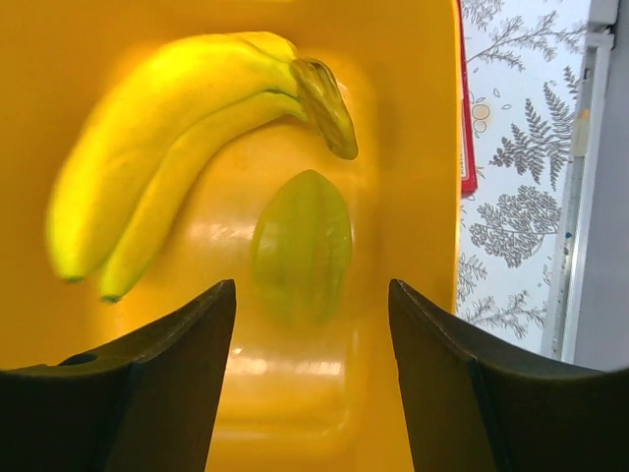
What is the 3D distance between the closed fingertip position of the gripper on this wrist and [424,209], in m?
0.072

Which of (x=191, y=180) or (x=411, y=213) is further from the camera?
(x=191, y=180)

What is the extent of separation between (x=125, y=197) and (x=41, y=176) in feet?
0.158

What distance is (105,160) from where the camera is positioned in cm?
18.7

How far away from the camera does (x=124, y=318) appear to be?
26.4 centimetres

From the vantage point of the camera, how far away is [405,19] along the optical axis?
177 mm

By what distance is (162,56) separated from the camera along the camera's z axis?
19.7 cm

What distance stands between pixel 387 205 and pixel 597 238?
18.9cm

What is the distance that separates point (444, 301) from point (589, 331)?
0.714 ft

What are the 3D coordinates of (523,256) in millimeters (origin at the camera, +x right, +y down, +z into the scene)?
(152, 12, 280)

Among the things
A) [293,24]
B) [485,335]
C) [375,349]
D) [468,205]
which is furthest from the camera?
[468,205]

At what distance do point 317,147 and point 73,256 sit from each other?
160 mm

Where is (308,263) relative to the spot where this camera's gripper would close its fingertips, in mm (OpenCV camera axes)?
(-3, -6, 79)

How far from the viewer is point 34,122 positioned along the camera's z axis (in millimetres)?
194

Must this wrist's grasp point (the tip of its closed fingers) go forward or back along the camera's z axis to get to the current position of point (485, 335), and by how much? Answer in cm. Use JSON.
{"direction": "back", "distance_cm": 5.6}

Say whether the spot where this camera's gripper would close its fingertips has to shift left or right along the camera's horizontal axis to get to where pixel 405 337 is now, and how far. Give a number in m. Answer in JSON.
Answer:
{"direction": "right", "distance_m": 0.030}

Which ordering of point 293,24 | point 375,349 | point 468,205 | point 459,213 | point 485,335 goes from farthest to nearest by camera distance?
point 468,205, point 375,349, point 293,24, point 459,213, point 485,335

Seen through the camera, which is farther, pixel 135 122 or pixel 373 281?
pixel 373 281

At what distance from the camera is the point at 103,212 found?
18.7 centimetres

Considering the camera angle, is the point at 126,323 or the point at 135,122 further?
the point at 126,323

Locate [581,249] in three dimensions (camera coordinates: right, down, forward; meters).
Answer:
(0.210, 0.007, 0.301)

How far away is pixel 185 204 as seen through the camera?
263 mm

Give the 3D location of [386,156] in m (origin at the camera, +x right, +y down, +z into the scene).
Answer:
(0.044, -0.051, 0.237)

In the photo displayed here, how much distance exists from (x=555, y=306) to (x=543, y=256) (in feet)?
0.145

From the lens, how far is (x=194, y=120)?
0.717 ft

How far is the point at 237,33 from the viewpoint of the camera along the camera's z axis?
20.7 cm

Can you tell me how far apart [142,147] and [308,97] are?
90 mm
